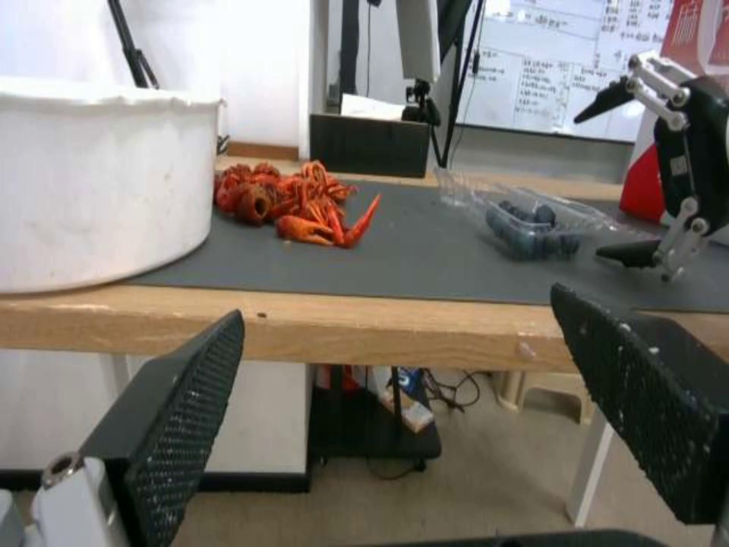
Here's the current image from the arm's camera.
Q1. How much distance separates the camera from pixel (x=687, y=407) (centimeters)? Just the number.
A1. 6.8

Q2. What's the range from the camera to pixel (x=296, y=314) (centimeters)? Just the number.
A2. 23.2

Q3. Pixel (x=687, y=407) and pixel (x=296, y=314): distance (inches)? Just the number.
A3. 7.6

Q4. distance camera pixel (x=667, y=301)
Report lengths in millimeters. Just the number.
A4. 293

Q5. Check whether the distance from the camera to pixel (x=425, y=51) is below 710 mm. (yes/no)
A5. no

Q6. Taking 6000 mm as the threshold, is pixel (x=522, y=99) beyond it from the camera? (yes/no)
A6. no

